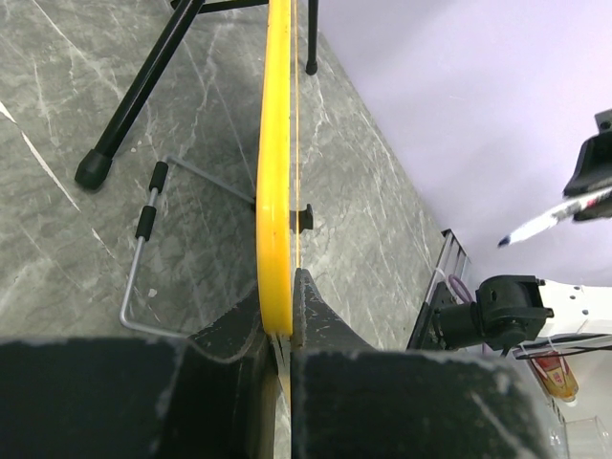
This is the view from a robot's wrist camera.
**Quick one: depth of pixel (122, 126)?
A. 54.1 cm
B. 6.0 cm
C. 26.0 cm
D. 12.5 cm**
C.

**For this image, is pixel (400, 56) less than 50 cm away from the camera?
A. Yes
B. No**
B.

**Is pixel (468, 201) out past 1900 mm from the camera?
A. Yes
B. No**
B.

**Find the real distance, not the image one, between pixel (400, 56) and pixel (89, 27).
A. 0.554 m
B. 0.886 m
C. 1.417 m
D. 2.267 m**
A.

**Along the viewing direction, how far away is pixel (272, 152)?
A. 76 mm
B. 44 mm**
A.

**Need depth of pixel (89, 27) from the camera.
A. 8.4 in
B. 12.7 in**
B.

